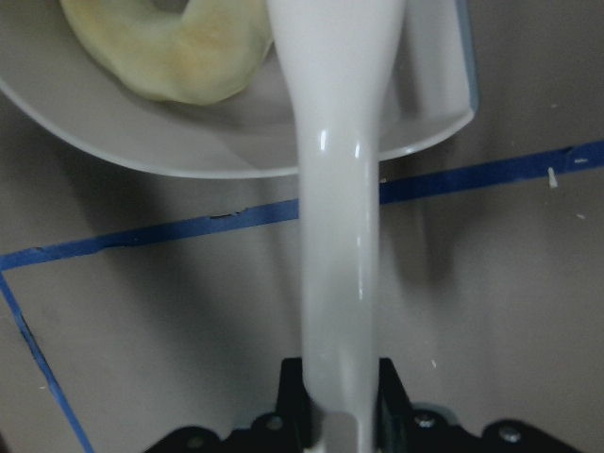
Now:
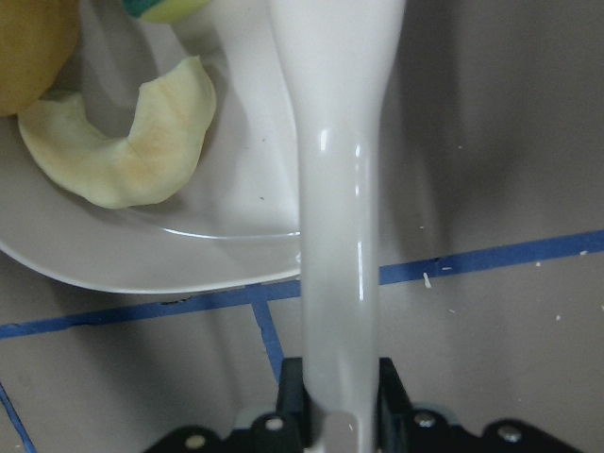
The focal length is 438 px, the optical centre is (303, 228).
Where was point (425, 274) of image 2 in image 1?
[550, 169]
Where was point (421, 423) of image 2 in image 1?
on the gripper
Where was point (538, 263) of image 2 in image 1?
out of view
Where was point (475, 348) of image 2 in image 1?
out of view
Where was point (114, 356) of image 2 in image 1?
[152, 283]
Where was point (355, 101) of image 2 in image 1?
moved
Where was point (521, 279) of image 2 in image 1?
out of view
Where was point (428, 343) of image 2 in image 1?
[544, 259]
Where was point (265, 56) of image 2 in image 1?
out of view
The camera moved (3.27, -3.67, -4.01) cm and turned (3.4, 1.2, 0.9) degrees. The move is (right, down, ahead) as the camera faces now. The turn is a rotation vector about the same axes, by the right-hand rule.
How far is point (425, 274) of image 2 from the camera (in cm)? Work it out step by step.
Match in image 1: (550, 169)
Lens distortion: small
With the camera's turn undone = (550, 169) rotated by (-3.4, -1.2, -0.9) degrees = (536, 192)
Disparity in x = 536 - 425 = 111 px
Pixels from centre = 536 - 303 = 233 px
Depth = (focal length * move right - pixels from centre * move ahead) / disparity = (438 * 3.27 - 233 * (-4.01)) / 111 = (1432.26 - (-934.33)) / 111 = 2366.59 / 111 = 21.3 cm
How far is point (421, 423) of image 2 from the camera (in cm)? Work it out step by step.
Match in image 1: it moves with the camera, so can't triangulate
Depth by eye: about 11.2 cm
